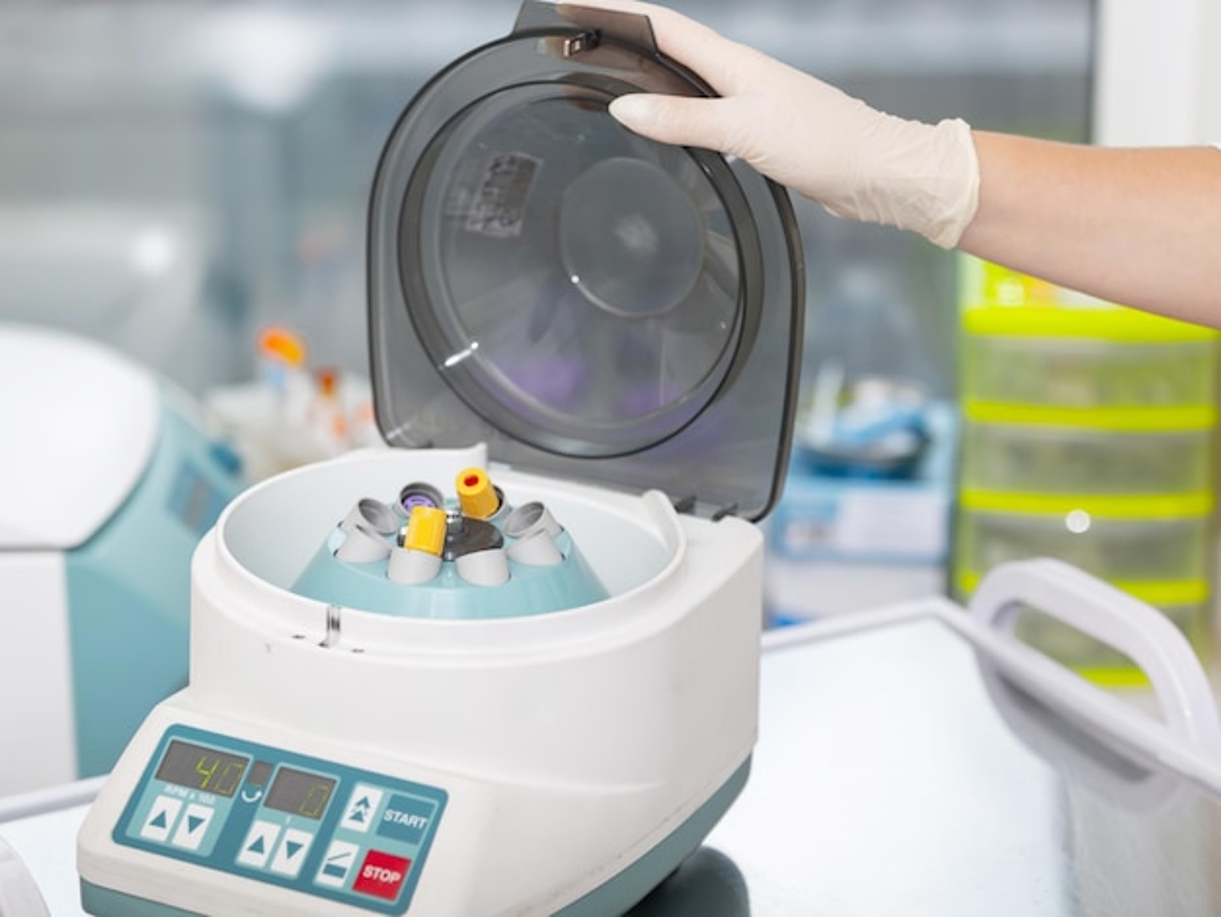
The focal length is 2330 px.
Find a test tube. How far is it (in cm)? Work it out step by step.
Pixel: (418, 547)
Opposite edges: (404, 584), (435, 508)
Size in pixels = sqrt((435 - 404)**2 + (584 - 508)**2) = 82 px
True size ~ 4.0 cm
Depth = focal length * true size / size in pixels = 2330 * 4.0 / 82 = 113.7 cm
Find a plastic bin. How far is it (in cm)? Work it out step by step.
Pixel: (1087, 459)
Opposite edges: (962, 457), (1214, 461)
Size in pixels = sqrt((1214 - 962)**2 + (461 - 457)**2) = 252 px
True size ~ 27.3 cm
Depth = focal length * true size / size in pixels = 2330 * 27.3 / 252 = 252.4 cm
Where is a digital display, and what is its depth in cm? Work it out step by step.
Pixel: (201, 767)
Opposite edges: (162, 761), (240, 775)
Size in pixels = sqrt((240 - 162)**2 + (775 - 761)**2) = 79 px
True size ~ 3.7 cm
Depth = focal length * true size / size in pixels = 2330 * 3.7 / 79 = 109.1 cm
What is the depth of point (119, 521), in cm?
161.1
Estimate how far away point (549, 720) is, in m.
1.075
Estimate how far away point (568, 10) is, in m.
1.202
